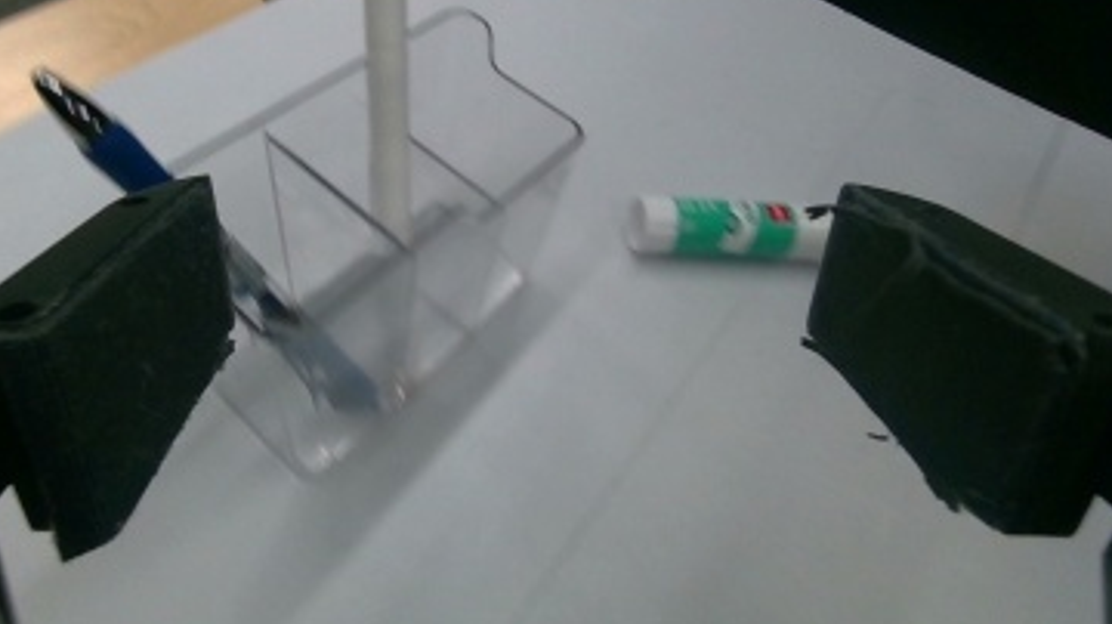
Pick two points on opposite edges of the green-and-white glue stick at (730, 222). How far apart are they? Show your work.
True span ≈ 2.6 cm
Edge pixels: (728, 258), (732, 199)
Span in pixels = sqrt((732 - 728)^2 + (258 - 199)^2) = 59 px
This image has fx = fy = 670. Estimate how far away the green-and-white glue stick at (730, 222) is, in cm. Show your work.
Depth = focal length * true span / span in pixels = 670 * 2.6 / 59 = 29.5 cm
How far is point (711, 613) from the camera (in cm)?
22.2
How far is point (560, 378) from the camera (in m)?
0.264
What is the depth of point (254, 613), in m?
0.205
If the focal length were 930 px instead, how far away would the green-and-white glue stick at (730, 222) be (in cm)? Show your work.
Depth = focal length * true span / span in pixels = 930 * 2.6 / 59 = 41.0 cm
